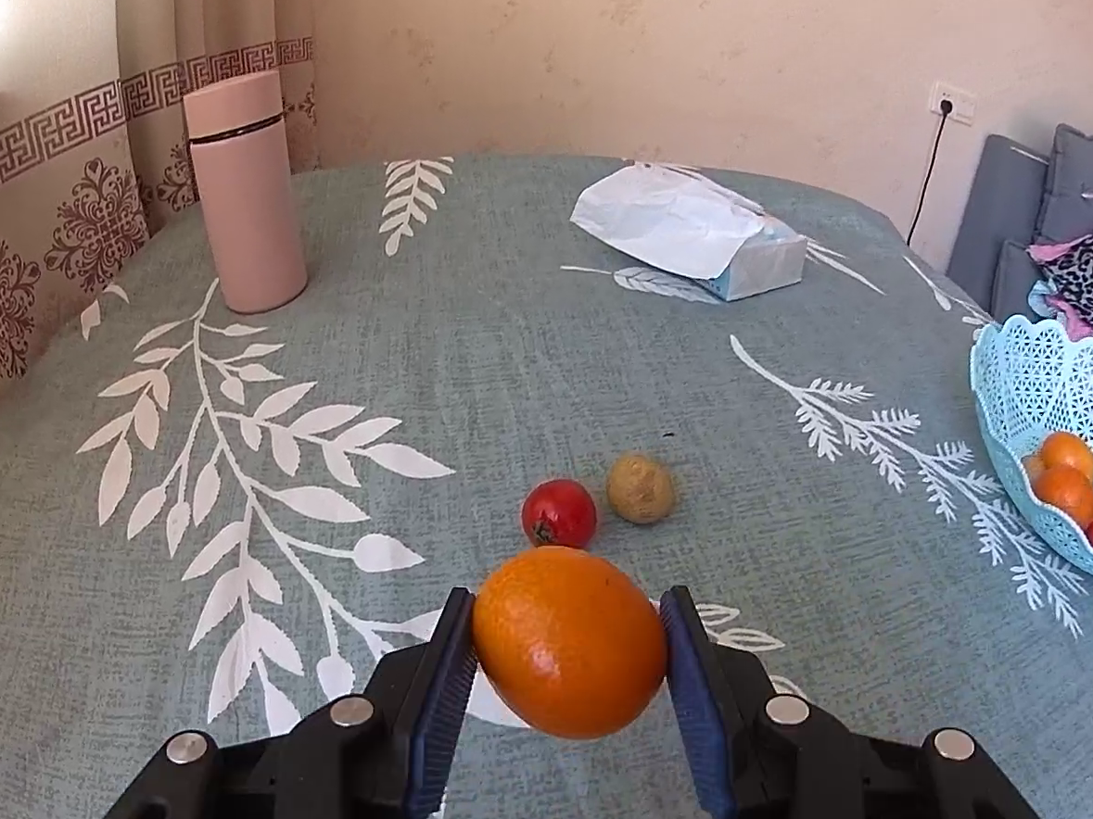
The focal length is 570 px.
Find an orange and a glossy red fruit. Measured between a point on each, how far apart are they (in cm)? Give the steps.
Orange: pixel (572, 646), depth ≈ 9.9 cm
Glossy red fruit: pixel (556, 511), depth ≈ 21.3 cm
Offset in the image plane ≈ 1.4 cm
Depth offset = 21.3 − 9.9 = 11.4 cm
Total distance = √(offset in the image plane² + depth offset²) = √(1.4² + 11.4²) = 11.5 cm
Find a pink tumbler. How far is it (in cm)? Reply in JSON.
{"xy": [237, 135], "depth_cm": 25.9}
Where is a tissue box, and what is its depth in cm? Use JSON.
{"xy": [768, 261], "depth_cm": 37.5}
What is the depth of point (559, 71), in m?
0.979
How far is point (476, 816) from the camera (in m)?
0.148
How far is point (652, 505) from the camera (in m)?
0.228
